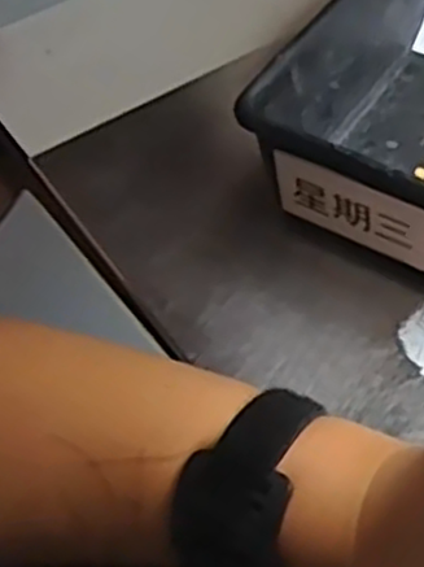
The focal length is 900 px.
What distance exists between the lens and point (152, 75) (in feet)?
1.784

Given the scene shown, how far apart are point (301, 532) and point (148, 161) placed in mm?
246

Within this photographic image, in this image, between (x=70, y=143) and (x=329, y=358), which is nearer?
(x=329, y=358)

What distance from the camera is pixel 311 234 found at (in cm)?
41.5

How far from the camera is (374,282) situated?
15.63 inches

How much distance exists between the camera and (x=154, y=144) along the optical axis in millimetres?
477

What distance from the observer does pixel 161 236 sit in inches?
16.93

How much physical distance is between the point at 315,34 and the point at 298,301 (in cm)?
12.5

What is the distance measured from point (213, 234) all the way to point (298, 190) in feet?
0.166

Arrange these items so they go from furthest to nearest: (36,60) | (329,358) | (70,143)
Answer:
1. (36,60)
2. (70,143)
3. (329,358)

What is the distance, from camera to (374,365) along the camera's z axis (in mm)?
371

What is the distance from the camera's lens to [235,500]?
0.937ft

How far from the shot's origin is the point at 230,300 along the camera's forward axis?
40.3 centimetres

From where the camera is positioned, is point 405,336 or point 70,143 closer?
point 405,336

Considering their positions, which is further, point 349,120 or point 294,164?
point 349,120

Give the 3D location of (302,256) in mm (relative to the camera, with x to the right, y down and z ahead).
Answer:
(42, -13, 410)

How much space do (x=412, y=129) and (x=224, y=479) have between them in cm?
23.9

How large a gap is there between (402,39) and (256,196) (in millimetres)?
133

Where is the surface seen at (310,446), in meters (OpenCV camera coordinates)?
(0.032, 0.052, 0.288)

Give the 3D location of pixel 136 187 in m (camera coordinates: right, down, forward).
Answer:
(-0.037, -0.048, 0.455)

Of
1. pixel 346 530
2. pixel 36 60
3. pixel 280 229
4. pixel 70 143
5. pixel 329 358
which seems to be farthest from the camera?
pixel 36 60

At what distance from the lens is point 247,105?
384mm

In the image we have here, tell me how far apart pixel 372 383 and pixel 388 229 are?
67mm
